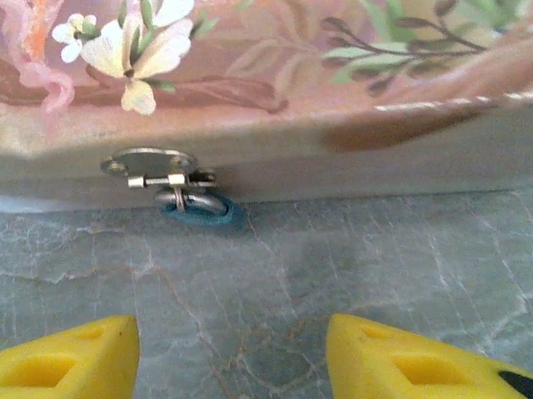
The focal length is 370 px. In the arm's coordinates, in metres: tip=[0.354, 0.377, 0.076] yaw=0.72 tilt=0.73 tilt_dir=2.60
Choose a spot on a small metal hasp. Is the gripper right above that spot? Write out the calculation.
Small metal hasp: pixel (156, 166)
Spot straight below the gripper: (269, 313)
Gap right in the image ≈ -0.012 m
Gap up in the image ≈ 0.039 m
Image right, in the arm's axes = (cos(yaw), sin(yaw)) = (cos(0.72), sin(0.72)) = (0.752, 0.659)
Image up, in the arm's axes = (-sin(yaw), cos(yaw)) = (-0.659, 0.752)
Move = gap right × image right + gap up × image up = -0.012 × (0.752, 0.659) + 0.039 × (-0.659, 0.752) = (-0.035, 0.021) m
New position = tip + move = (0.354, 0.377) + (-0.035, 0.021) = (0.319, 0.398) m
Length of the move = √((-0.035)² + 0.021²) = 0.041 m
Lined up (within 0.02 m)? 0.041 ≥ 0.02, so no
